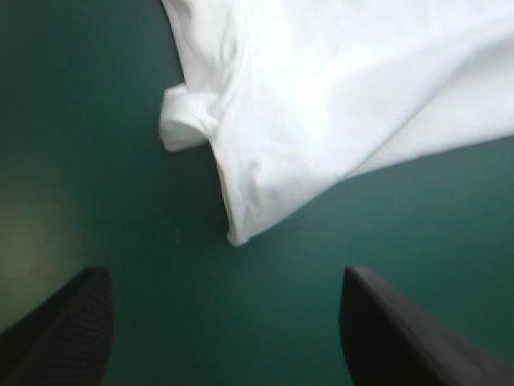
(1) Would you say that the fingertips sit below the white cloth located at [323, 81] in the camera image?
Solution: Yes.
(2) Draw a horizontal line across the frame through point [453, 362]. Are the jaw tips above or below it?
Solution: In the frame, the jaw tips are above point [453, 362].
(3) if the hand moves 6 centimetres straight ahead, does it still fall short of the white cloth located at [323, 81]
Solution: yes
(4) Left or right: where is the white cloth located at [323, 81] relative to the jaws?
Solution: Should be right.
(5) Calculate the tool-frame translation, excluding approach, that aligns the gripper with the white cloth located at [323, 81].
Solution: It's 5.1 centimetres right and 3.5 centimetres up in the gripper's frame.
